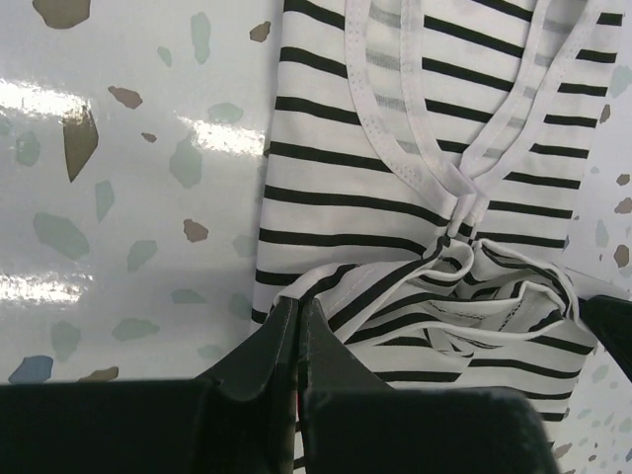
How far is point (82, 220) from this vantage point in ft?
0.470

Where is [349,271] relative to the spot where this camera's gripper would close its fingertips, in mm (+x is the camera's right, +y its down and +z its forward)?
(19, -12, 13)

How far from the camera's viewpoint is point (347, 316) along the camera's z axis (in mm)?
150

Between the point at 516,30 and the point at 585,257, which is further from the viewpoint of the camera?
the point at 585,257

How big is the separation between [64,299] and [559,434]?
34.9cm

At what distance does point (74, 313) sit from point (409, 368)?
153mm

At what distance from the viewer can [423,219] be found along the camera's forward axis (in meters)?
0.193

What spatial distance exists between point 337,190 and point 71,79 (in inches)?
4.26

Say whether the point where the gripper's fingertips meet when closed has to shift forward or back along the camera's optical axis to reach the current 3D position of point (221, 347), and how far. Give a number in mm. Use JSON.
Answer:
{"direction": "forward", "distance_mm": 27}

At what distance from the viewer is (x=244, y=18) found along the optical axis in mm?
150

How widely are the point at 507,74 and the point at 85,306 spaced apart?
8.85 inches

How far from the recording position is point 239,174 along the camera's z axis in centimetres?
16.2

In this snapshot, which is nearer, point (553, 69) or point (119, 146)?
point (119, 146)

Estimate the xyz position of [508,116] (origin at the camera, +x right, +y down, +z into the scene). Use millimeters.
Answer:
(98, -66, 202)

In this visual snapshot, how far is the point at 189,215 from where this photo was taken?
158 millimetres

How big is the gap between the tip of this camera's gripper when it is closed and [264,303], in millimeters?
32

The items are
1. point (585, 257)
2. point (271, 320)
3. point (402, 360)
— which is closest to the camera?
point (271, 320)

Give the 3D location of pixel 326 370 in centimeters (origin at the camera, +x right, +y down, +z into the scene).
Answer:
(0.1, 2.7, 7.8)

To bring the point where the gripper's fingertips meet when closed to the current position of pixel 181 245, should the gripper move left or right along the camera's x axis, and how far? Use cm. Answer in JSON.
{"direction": "left", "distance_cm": 5.0}

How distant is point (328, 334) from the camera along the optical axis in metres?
0.102

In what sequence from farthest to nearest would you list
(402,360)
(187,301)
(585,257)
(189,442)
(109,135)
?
(585,257), (402,360), (187,301), (109,135), (189,442)

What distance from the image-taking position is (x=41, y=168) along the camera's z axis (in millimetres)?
135

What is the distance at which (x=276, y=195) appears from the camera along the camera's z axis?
16.5 cm

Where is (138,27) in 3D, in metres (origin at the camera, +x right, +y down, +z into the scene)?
(-0.066, -0.077, 0.137)

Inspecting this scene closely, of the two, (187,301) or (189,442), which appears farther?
(187,301)

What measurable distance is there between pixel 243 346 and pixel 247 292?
0.082 metres

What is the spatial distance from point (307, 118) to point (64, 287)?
0.117 metres
